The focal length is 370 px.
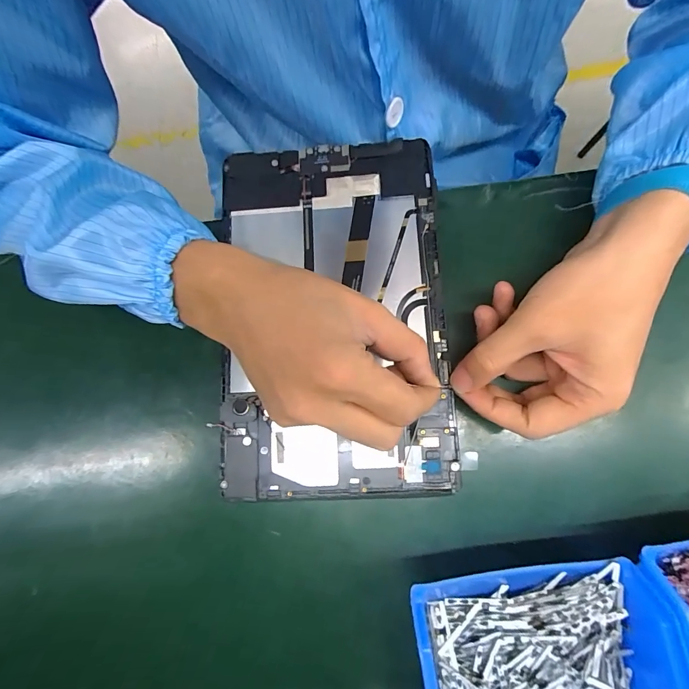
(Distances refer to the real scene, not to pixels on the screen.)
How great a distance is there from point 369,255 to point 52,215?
18.8cm

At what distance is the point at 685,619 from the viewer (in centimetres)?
17.1

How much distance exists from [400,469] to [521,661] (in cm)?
12.3

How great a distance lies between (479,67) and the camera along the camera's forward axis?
0.27 metres

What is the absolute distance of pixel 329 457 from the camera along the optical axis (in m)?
0.24

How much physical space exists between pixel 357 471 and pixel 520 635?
0.13 m

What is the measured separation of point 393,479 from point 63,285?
227mm

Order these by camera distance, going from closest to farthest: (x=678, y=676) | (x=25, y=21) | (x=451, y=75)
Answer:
1. (x=678, y=676)
2. (x=25, y=21)
3. (x=451, y=75)

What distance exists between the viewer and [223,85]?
0.33m

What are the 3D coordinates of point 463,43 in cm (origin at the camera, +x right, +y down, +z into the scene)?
(7.9, -20.0, 24.7)

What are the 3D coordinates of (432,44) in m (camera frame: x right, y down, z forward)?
(0.059, -0.203, 0.253)

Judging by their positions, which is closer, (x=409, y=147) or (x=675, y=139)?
(x=675, y=139)

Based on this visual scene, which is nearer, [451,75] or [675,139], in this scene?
[675,139]

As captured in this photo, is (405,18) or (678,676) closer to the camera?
(678,676)

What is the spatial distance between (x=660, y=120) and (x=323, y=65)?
20.8cm

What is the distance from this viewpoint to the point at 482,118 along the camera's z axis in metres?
0.33

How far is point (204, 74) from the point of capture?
0.33 metres

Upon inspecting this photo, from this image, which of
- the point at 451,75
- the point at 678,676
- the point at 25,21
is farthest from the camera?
the point at 451,75

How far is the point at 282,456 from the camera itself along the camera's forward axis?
0.24m

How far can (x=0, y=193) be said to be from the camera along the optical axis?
0.742ft

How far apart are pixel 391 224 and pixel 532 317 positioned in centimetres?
11.6

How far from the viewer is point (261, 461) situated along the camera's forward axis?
0.24 m

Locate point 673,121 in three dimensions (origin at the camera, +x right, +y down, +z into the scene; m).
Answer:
(0.188, -0.127, 0.213)
